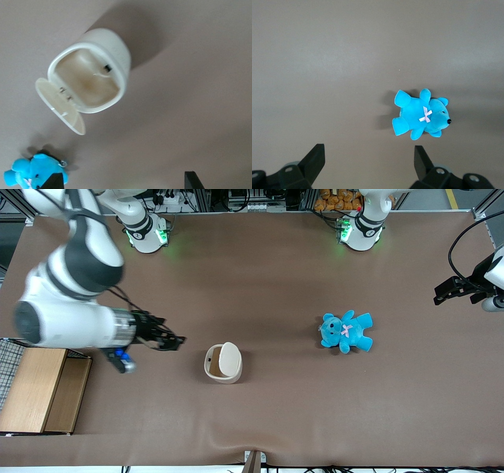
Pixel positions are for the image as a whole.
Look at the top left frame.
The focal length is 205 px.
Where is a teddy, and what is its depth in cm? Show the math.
Position in the image: (31, 173)
Edge pixels: (7, 184), (66, 162)
Size in the image = √((66 − 7)² + (184 − 162)²) = 63 px
True size ≈ 21.6 cm
Distance from the camera = focal length × true size ÷ size in the image = 205 × 21.6 ÷ 63 = 70.3 cm
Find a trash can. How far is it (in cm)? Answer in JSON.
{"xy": [91, 73], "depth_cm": 43.5}
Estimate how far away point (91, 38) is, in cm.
35.8
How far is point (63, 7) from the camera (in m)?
0.429
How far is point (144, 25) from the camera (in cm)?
43.3
